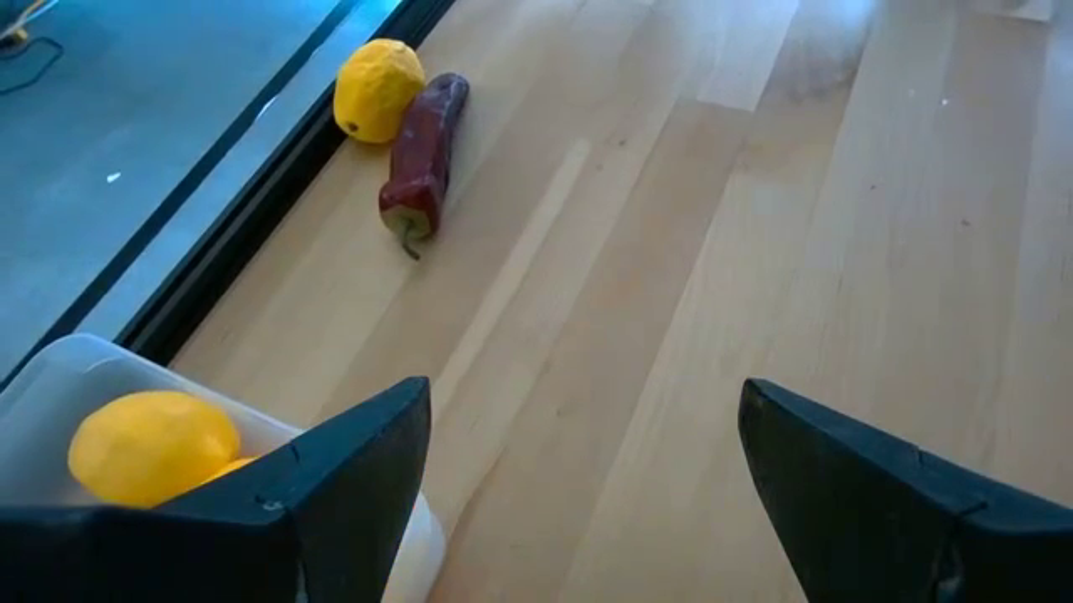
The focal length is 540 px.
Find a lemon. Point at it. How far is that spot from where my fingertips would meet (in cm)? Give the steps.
Where the fingertips would meet: at (591, 401), depth ≈ 11.0 cm
Lemon: at (381, 74), depth ≈ 31.9 cm
Forward = object depth - fingertip depth = 31.9 - 11.0 = 20.9 cm
Right of the fingertips ≈ -10.5 cm
Down from the fingertips ≈ -15.6 cm
Straight-line distance = sqrt(forward^2 + right^2 + down^2) = sqrt(20.9^2 + (-10.5)^2 + (-15.6)^2) = 28.1 cm
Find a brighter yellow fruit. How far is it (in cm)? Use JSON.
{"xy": [155, 443], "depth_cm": 21.8}
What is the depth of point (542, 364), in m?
0.27
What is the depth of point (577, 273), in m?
0.29
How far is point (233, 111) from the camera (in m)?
1.76
